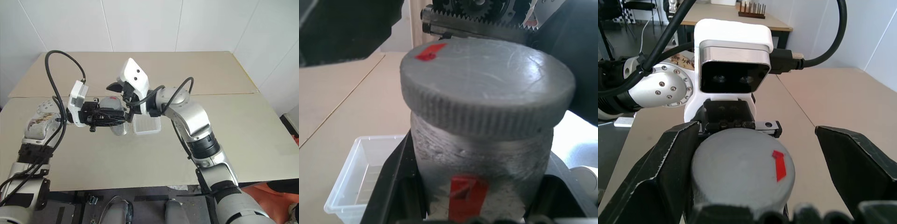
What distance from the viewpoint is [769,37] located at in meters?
0.111

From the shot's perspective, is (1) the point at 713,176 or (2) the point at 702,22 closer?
(1) the point at 713,176

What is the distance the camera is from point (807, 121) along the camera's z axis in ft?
1.491

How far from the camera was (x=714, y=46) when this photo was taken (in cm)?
10.0

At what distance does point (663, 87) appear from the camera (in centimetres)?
19.9

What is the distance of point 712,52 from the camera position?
0.099m

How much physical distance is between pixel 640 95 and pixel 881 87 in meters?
0.817

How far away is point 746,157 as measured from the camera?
3.32 inches

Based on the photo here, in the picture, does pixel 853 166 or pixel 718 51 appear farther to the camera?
pixel 718 51

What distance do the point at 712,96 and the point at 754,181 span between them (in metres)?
0.085

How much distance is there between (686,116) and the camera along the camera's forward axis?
16.0 centimetres

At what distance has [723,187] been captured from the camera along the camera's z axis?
0.240ft

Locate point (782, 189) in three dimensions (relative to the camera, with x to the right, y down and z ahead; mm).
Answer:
(15, 32, 75)

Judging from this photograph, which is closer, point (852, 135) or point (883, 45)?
point (852, 135)

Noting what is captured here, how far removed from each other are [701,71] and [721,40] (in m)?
0.021

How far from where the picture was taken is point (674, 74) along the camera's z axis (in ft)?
0.646

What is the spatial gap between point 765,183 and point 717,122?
0.063 meters

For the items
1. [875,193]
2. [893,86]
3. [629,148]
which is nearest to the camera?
[875,193]

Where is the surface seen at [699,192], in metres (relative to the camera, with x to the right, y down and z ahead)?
(-0.018, 0.032, 0.074)

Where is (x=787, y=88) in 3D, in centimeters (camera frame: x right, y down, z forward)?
(13.1, -7.3, 57.8)

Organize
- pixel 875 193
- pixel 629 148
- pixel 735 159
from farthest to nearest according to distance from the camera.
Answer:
pixel 629 148, pixel 735 159, pixel 875 193

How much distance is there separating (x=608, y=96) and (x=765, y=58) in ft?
0.526
